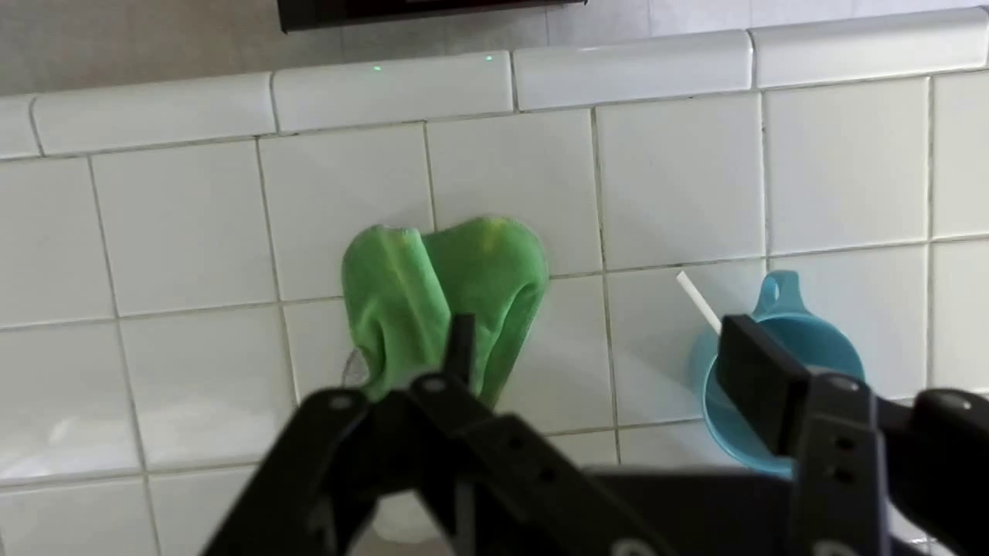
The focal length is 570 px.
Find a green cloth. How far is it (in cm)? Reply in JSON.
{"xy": [472, 269], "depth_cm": 37.4}
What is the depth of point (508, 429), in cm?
9.7
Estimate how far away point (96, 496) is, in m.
0.405
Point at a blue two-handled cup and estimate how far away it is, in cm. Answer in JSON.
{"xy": [805, 334], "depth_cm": 36.1}
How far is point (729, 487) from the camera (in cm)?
9.2
